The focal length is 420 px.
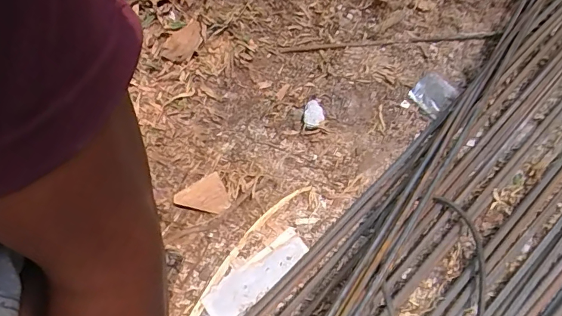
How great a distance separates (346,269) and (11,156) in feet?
1.485

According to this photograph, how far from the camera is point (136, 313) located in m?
0.216

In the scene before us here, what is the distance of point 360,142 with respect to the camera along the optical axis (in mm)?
628

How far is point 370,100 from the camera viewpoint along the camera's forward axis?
667 millimetres

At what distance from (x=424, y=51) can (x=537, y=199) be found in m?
0.305

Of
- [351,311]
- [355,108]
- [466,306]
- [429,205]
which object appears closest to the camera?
[351,311]

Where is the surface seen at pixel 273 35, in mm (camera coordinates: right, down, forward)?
(-13, -209, 709)

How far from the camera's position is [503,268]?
0.540 metres

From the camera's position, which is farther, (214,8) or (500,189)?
(214,8)

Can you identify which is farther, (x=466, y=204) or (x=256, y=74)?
(x=256, y=74)

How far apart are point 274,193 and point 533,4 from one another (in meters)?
0.600

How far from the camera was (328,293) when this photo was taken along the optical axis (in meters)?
0.529

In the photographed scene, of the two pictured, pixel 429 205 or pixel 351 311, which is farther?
pixel 429 205

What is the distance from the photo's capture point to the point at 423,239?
566mm

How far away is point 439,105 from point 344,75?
0.160 meters

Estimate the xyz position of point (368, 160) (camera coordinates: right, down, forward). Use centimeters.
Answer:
(12.9, 0.3, 61.5)

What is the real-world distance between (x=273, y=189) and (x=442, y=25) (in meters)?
0.466

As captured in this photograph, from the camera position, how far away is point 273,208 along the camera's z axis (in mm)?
580

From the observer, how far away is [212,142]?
0.633m

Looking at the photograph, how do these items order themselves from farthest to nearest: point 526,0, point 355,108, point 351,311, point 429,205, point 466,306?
1. point 526,0
2. point 355,108
3. point 429,205
4. point 466,306
5. point 351,311

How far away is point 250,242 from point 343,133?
218 mm

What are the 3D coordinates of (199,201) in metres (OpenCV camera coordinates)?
(-0.112, 0.060, 0.572)

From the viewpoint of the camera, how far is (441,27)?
77.1 centimetres
